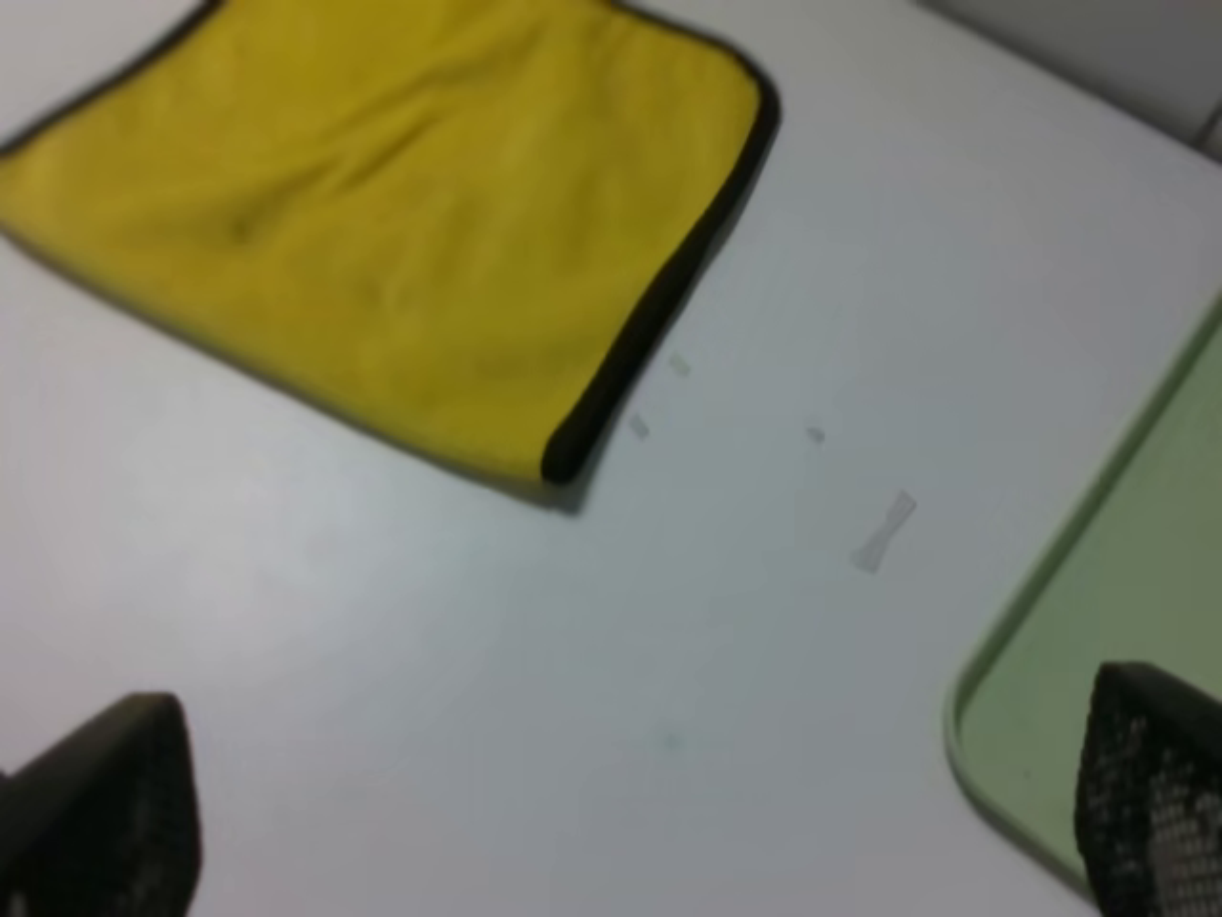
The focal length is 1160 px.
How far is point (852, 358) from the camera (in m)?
0.477
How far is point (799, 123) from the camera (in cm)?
53.2
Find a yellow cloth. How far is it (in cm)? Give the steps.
Location: (413, 209)
Edges: (162, 46), (676, 303)
Size in the image = sqrt((676 - 162)**2 + (303 - 46)**2) = 575 px
Actual size ~ 26.2 cm
Distance = focal length * actual size / size in the image = 1160 * 26.2 / 575 = 52.9 cm
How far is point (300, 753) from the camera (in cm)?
39.7
